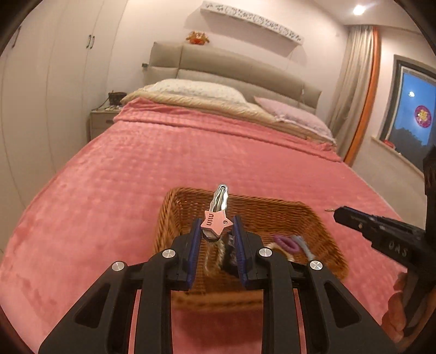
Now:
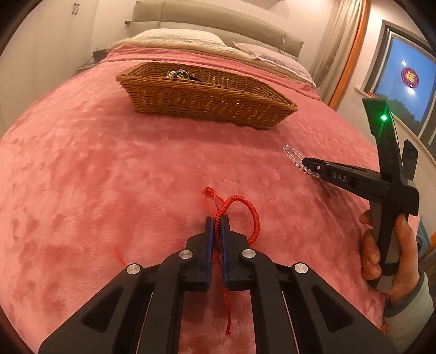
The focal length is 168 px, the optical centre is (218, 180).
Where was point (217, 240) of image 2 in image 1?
on the gripper
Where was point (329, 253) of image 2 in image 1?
out of view
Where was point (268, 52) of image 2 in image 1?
[291, 111]
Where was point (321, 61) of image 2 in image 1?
[337, 110]
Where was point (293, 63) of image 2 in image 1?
[315, 120]
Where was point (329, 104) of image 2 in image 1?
[346, 157]
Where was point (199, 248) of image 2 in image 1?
on the gripper
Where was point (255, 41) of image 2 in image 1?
[275, 94]
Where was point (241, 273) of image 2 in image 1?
on the gripper
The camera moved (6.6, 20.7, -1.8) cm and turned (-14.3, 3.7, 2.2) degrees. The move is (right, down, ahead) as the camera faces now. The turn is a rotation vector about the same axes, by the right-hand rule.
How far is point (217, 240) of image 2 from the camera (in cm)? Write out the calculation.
Same point in image 1: it moves with the camera, so can't triangulate
Depth ≈ 10.7 cm
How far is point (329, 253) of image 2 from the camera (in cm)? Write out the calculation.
Same point in image 1: out of view, so can't triangulate
Depth ≈ 12.9 cm
